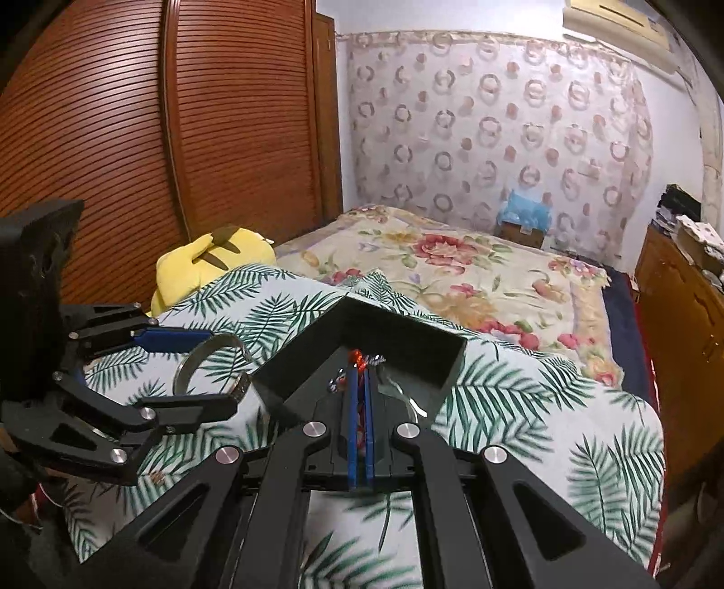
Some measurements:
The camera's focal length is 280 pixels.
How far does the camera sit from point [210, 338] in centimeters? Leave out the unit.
16.9
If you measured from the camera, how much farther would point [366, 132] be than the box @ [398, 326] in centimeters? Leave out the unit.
165.6
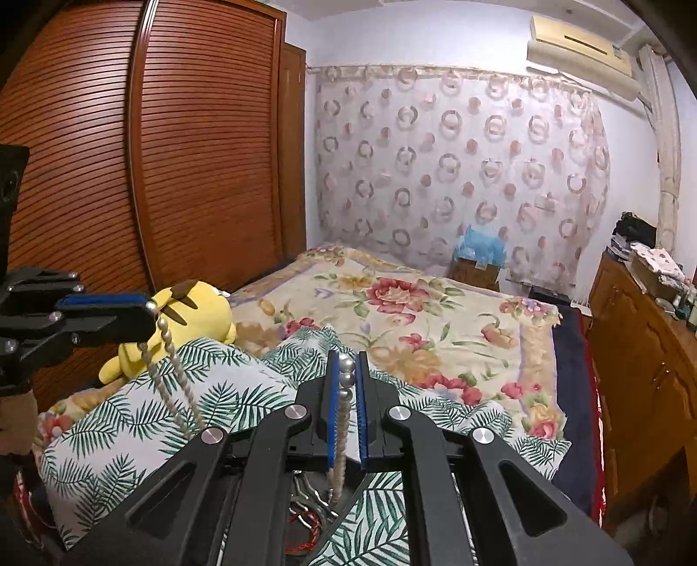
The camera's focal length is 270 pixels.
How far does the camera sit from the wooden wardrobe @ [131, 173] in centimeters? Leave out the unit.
58.6
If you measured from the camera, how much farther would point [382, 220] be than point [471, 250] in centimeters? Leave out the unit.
32.3
